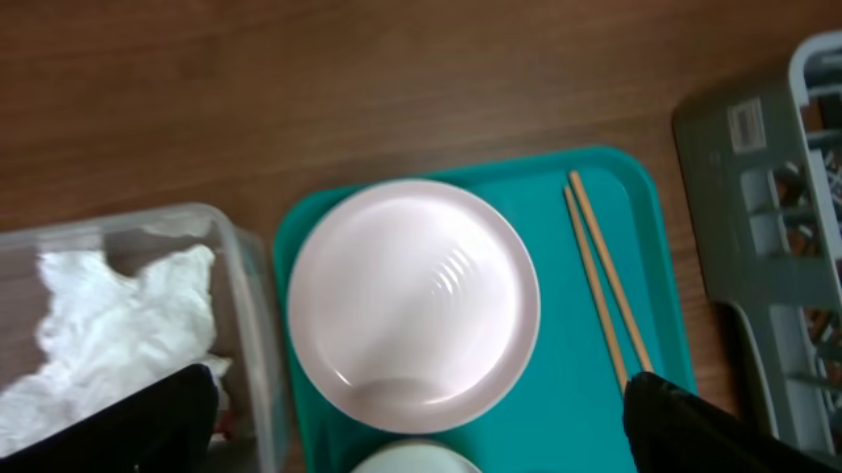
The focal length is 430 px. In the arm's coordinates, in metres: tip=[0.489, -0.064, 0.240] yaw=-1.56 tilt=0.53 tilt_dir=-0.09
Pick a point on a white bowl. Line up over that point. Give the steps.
White bowl: at (416, 301)
Going straight down, the gripper lands at: (401, 302)
Gap right in the image ≈ 0.012 m
Gap up in the image ≈ 0.001 m
Image right, in the arm's axes = (cos(yaw), sin(yaw)) = (cos(-1.56), sin(-1.56)) = (0.011, -1.000)
Image up, in the arm's axes = (-sin(yaw), cos(yaw)) = (1.000, 0.011)
Move = gap right × image right + gap up × image up = 0.012 × (0.011, -1.000) + 0.001 × (1.000, 0.011) = (0.001, -0.012) m
Goal = tip + move = (0.489, -0.064) + (0.001, -0.012) = (0.490, -0.076) m
Distance to move = √(0.001² + (-0.012)²) = 0.012 m
Lined up to begin with (within 0.02 m)? 0.012 < 0.02, so yes
